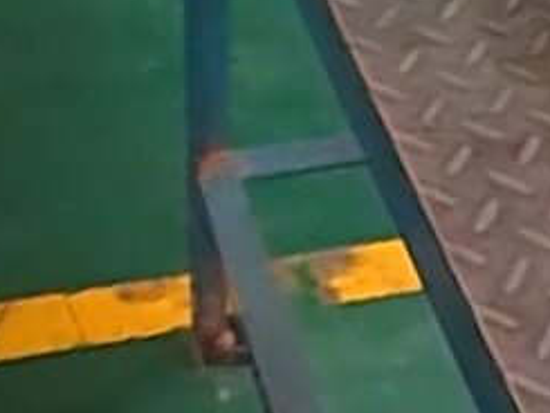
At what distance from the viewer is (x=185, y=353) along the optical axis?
56.10 inches

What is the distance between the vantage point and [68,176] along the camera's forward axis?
1.612 metres

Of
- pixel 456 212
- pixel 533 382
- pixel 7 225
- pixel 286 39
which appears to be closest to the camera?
pixel 533 382

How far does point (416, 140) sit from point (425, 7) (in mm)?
112

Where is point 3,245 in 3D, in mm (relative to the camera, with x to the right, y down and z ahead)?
(-277, 39, 1541)

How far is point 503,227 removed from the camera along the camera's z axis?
2.194ft

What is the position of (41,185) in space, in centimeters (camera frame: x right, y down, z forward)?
(-24.9, -2.4, 160.2)

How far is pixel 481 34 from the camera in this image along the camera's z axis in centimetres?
76.7

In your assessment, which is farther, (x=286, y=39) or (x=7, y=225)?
(x=286, y=39)

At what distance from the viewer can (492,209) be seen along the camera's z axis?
676mm

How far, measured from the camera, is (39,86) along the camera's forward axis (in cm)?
169.2

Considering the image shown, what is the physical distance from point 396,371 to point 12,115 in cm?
54.2

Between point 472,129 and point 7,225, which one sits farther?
point 7,225

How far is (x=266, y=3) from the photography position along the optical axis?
69.47 inches

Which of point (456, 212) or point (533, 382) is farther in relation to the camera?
point (456, 212)

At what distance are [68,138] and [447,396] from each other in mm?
534

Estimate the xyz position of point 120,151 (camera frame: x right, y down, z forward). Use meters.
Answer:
(-0.170, -0.062, 1.635)

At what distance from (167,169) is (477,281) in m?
0.994

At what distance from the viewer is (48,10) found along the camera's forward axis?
5.837ft

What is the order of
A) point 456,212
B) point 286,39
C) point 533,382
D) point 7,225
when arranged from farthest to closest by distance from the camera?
point 286,39 → point 7,225 → point 456,212 → point 533,382

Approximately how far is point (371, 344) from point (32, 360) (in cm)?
32.6

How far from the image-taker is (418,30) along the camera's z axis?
2.517ft

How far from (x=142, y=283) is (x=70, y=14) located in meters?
0.437
